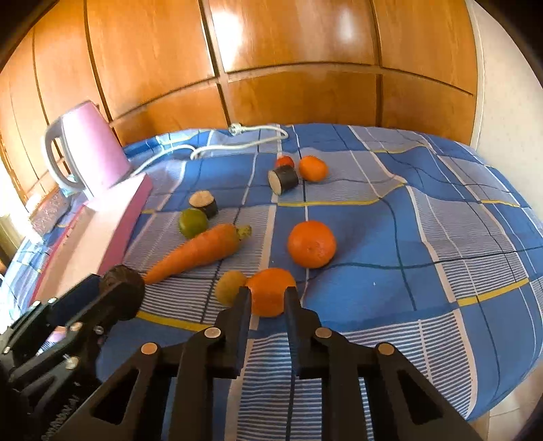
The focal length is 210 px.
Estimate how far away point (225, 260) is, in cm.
19.3
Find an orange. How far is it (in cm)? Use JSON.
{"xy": [312, 242], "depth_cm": 15.7}
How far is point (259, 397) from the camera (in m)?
0.101
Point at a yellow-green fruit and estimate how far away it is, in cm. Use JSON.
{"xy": [227, 288], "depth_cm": 14.8}
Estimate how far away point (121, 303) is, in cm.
10.2
